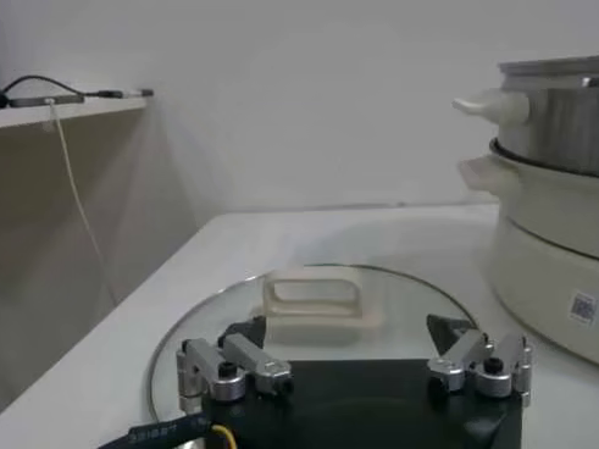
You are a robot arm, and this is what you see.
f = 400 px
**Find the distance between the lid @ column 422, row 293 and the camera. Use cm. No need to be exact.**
41

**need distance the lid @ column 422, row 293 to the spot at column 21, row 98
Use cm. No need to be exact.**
58

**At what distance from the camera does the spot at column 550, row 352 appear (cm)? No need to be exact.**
31

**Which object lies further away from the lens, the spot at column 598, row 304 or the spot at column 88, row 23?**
spot at column 88, row 23

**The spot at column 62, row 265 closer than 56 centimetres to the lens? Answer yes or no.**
No.

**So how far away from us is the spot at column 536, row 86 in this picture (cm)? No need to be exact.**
28

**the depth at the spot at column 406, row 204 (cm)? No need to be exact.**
69

